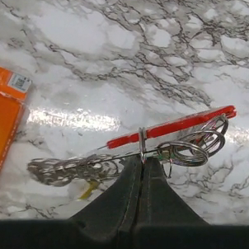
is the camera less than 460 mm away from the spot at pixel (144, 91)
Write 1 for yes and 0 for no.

1

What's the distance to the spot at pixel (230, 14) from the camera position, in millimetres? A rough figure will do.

approx. 375 mm

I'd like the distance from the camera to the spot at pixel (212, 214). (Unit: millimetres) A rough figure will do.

approx. 355 mm

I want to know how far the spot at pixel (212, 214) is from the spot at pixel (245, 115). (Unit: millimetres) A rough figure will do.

approx. 121 mm

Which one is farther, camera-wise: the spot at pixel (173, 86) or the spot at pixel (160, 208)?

the spot at pixel (173, 86)

